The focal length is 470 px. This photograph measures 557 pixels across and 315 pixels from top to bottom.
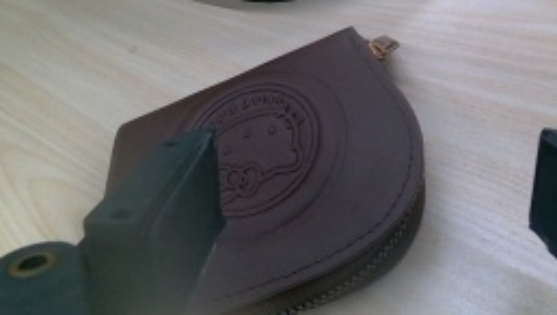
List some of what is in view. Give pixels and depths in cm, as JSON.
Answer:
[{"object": "brown pouch", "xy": [311, 182], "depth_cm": 14.0}]

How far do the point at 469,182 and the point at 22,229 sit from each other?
0.185 m

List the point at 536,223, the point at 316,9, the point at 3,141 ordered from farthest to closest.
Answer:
the point at 3,141 → the point at 316,9 → the point at 536,223

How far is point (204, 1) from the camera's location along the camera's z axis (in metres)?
0.261

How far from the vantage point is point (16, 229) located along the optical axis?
0.218 m

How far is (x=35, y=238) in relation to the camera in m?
0.210

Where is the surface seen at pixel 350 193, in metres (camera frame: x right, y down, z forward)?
(0.021, 0.010, 0.134)

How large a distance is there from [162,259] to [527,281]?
0.104 metres

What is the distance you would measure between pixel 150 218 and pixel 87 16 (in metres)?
0.266

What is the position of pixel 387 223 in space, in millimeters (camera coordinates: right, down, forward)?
(30, 18, 126)

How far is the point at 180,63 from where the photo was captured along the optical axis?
23.8cm

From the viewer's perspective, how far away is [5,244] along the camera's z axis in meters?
0.215

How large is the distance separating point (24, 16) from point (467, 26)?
0.951 feet

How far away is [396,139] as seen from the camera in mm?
136

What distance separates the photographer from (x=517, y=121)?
0.153 meters

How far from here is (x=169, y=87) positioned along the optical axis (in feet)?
0.761

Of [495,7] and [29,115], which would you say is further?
[29,115]

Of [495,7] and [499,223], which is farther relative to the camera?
[495,7]
